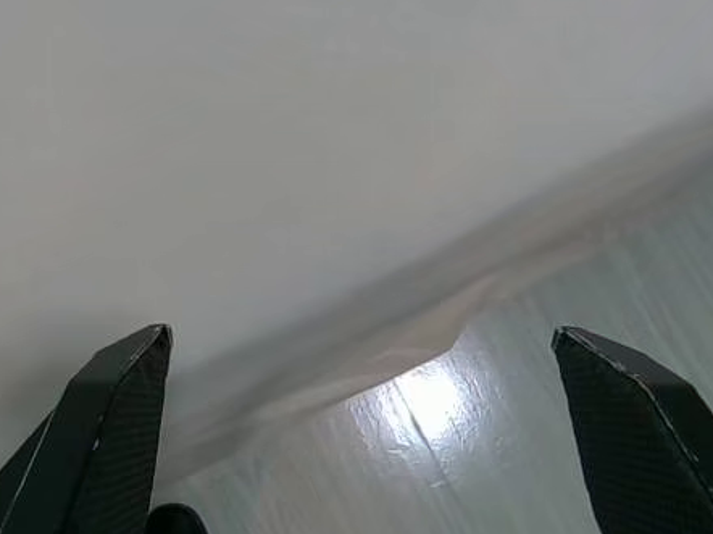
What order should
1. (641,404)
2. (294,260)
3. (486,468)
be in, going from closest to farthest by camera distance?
(641,404) → (294,260) → (486,468)

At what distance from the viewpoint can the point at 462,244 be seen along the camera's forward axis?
0.858 feet

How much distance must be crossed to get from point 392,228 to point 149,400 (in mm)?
170

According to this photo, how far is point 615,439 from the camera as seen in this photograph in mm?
94

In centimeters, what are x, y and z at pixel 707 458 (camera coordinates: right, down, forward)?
(4.0, 2.2, 7.8)

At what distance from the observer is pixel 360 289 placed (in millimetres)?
250

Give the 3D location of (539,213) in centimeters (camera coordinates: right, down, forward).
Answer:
(7.4, -2.2, 27.1)

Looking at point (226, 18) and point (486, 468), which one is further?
point (486, 468)

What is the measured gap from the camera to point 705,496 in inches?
2.91

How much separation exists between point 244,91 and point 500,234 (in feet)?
0.39

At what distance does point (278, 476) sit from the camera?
675mm

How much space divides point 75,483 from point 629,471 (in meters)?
0.07

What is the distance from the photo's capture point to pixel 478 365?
720mm

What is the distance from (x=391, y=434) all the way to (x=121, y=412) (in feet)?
2.08

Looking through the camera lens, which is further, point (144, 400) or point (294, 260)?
point (294, 260)

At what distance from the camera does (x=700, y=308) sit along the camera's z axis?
0.76m

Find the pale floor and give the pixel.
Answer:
[570,529]

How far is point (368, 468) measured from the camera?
690 mm
